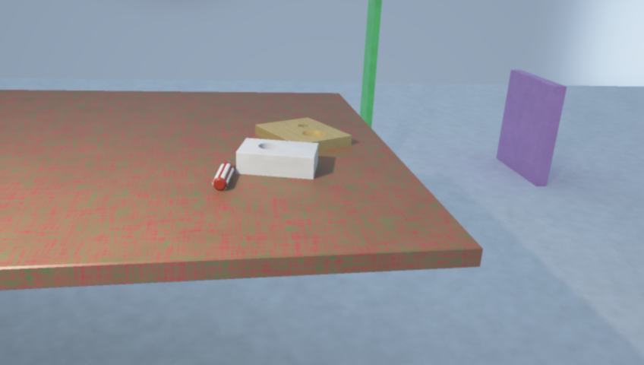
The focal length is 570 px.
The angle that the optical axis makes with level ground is 21°.
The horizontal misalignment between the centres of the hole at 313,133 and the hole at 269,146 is 17 cm.
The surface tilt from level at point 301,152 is 0°.
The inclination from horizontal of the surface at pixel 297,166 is 90°.
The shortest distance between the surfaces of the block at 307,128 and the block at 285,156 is 4 cm.
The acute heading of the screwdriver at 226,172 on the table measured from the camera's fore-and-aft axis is 1°.
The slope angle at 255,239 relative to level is 0°.
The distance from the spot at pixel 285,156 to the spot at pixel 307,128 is 23 cm.
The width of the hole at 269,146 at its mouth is 4 cm.
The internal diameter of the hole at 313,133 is 5 cm.
